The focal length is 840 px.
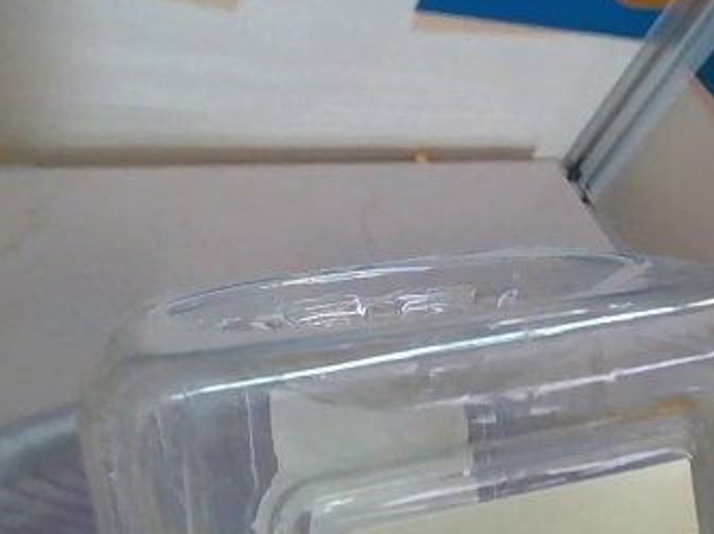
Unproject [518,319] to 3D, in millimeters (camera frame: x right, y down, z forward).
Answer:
(13, 4, 68)

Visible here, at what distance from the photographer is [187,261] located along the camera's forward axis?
0.55 meters

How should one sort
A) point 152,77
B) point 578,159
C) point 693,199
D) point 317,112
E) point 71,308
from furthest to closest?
point 578,159, point 693,199, point 317,112, point 152,77, point 71,308

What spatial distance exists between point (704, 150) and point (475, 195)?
216mm

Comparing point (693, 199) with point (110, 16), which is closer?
point (110, 16)

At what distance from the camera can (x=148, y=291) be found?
0.52 meters

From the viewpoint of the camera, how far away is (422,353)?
0.07 metres

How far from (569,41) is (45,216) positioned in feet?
1.40

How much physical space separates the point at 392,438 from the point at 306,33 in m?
0.55

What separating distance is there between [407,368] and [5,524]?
9.4 centimetres

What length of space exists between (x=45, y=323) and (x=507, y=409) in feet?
1.49

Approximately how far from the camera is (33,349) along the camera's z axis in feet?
1.54

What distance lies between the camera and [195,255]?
0.55 meters

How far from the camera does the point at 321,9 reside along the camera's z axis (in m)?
0.57

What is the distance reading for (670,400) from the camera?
0.222ft

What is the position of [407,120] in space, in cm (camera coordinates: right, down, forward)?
(4.3, -11.9, 69.1)

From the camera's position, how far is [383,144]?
2.296 feet

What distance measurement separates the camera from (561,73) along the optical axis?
0.72m

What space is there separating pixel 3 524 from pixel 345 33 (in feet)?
1.65

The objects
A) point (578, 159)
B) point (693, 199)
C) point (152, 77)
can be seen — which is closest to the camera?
point (152, 77)

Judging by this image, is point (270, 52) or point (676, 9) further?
point (676, 9)

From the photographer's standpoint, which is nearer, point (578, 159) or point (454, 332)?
point (454, 332)

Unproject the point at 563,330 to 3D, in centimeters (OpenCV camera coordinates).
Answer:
(1.7, 0.5, 6.8)
